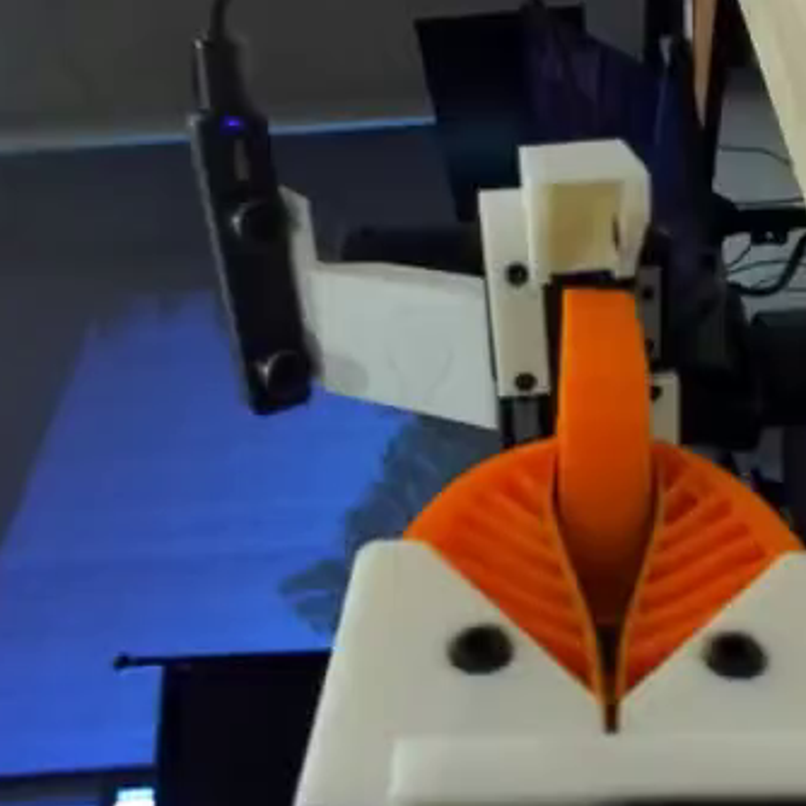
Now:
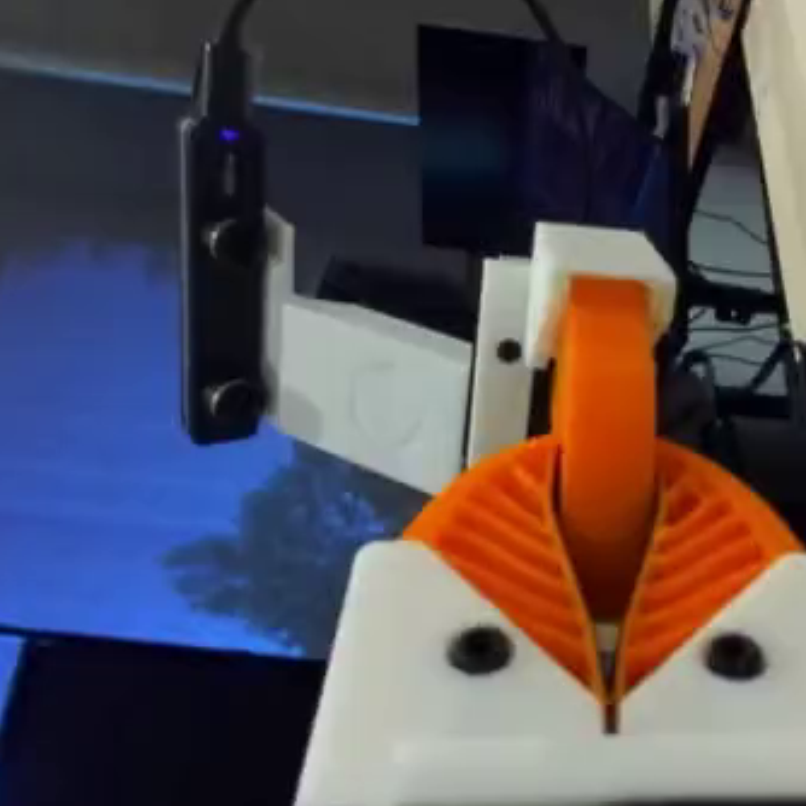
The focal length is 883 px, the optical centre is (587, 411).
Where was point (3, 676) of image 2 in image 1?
[151, 705]
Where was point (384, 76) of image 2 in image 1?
[395, 81]
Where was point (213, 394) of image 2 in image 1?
[264, 367]
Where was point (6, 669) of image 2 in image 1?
[152, 698]
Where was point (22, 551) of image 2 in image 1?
[148, 593]
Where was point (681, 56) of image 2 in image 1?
out of view
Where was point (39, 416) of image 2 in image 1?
[138, 466]
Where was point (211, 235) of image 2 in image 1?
[234, 219]
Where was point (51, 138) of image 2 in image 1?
[99, 204]
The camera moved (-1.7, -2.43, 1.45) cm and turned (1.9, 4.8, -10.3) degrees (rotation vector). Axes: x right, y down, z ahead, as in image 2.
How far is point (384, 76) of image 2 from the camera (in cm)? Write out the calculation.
Match in image 1: (395, 81)
Lens distortion: small
With the camera's turn undone = (395, 81) rotated by (-1.9, -4.8, 10.3) degrees = (380, 72)
Shift in x = 380 - 384 = -4 px, too small to triangulate
Estimated depth ≈ 310.9 cm
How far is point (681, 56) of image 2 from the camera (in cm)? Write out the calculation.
Match in image 1: out of view, so can't triangulate
Estimated depth ≈ 156.1 cm
